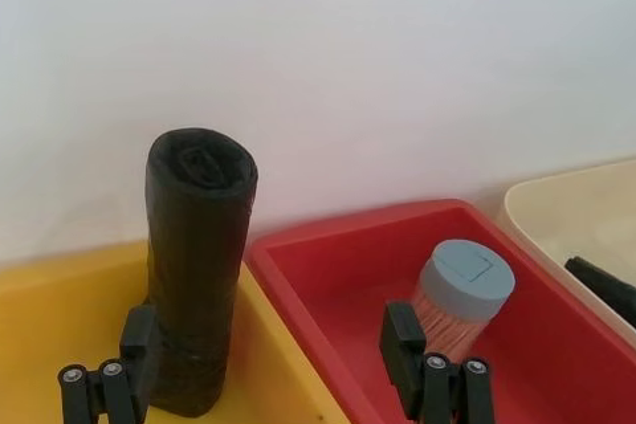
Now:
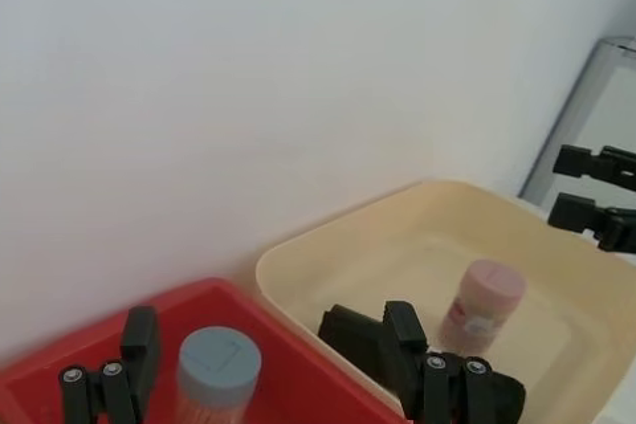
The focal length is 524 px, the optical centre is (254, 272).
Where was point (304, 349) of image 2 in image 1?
[551, 282]
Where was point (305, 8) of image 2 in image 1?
out of view
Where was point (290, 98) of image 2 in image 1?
[601, 10]
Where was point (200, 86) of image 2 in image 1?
out of view
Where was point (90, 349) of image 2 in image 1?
[339, 237]
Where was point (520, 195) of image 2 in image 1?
out of view
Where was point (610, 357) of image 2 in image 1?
out of view
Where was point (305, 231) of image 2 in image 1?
[557, 173]
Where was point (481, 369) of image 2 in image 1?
on the gripper
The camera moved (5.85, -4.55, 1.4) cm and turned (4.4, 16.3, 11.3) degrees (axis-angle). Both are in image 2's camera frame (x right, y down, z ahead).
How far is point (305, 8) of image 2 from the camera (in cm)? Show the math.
In image 1: out of view, so can't triangulate
Estimated depth ≈ 33.2 cm
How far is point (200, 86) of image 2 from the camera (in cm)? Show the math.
In image 1: out of view, so can't triangulate
Estimated depth ≈ 30.9 cm
